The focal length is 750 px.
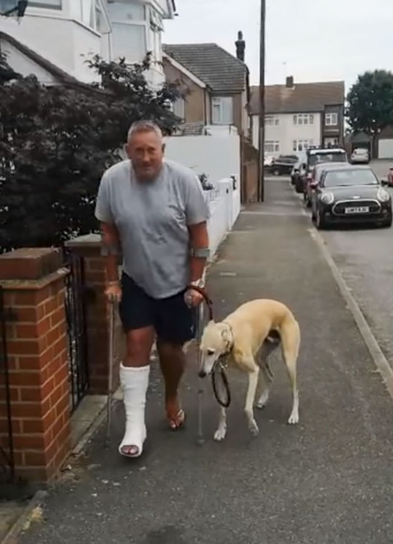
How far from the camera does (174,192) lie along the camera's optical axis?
13.8 ft

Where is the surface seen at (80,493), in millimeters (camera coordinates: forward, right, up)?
(3857, -593, -1130)

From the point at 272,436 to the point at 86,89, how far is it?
6783 mm

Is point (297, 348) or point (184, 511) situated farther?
point (297, 348)

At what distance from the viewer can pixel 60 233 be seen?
8.69 metres

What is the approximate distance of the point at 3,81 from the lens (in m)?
9.02

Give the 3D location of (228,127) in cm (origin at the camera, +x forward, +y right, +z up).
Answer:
(3316, 139, 636)

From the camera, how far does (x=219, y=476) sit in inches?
159

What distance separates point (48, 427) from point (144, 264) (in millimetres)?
1037

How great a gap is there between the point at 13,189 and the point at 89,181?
0.83 m

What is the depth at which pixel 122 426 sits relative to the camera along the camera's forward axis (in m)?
4.78

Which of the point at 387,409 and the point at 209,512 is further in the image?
the point at 387,409

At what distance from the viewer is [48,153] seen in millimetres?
8367

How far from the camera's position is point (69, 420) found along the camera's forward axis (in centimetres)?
436

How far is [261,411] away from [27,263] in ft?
6.90

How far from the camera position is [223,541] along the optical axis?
132 inches

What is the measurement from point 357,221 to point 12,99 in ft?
39.8

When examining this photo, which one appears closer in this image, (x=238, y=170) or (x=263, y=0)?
(x=238, y=170)

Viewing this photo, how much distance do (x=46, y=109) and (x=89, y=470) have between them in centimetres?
524

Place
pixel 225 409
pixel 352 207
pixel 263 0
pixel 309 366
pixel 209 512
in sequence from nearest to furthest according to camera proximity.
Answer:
pixel 209 512 → pixel 225 409 → pixel 309 366 → pixel 352 207 → pixel 263 0

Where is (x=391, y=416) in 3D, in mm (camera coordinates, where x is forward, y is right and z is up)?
(4922, 1270, -944)

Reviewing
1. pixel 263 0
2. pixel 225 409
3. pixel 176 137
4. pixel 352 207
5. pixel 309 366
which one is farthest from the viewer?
pixel 263 0

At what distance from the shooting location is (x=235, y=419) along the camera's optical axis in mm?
4926
